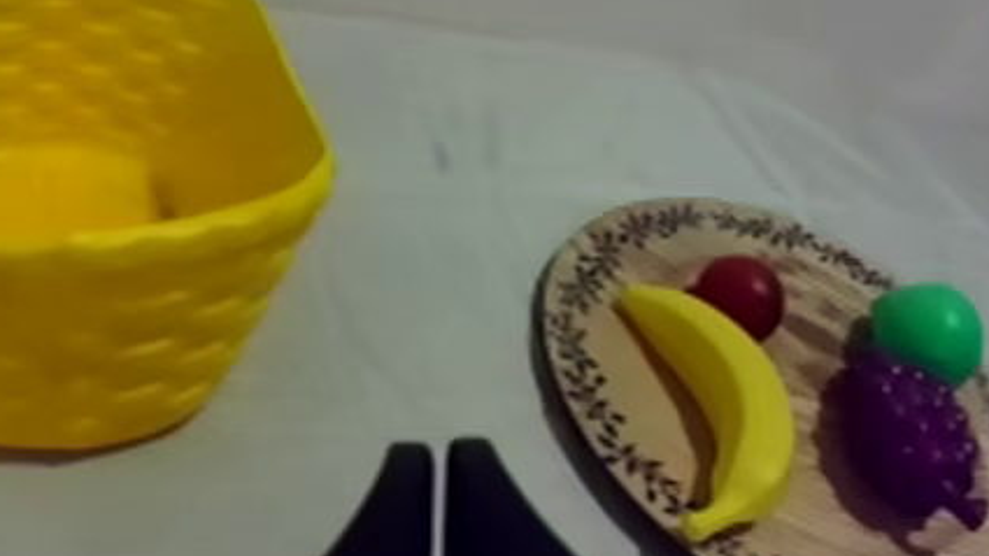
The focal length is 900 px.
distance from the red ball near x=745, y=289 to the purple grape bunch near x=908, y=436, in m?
0.114 meters
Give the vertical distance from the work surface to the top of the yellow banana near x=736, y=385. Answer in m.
0.039 meters
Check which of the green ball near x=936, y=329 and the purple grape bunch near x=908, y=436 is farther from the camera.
the green ball
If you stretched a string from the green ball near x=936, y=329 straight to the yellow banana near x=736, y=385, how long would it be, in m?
0.153 meters
